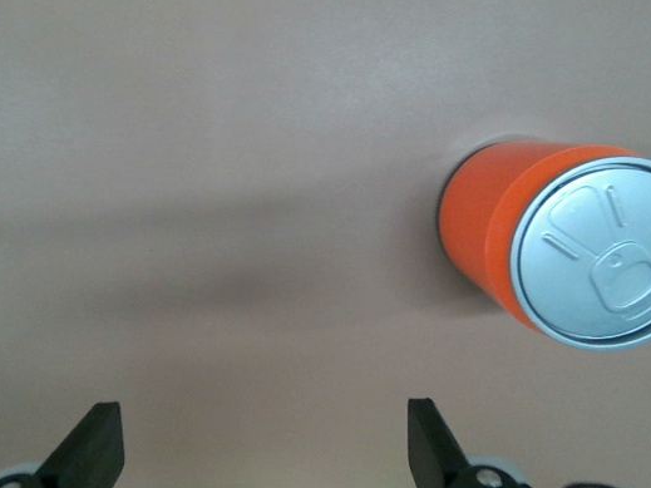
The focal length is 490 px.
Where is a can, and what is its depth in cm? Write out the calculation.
Position in the image: (575, 235)
Endpoints: (567, 143), (567, 343)
Apparent span = 343 − 143 = 200 px
True span ≈ 17.3 cm
Depth = focal length × true span ÷ apparent span = 490 × 17.3 ÷ 200 = 42.4 cm
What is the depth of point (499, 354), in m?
0.640
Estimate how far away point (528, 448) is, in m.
0.668
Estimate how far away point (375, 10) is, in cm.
55.5
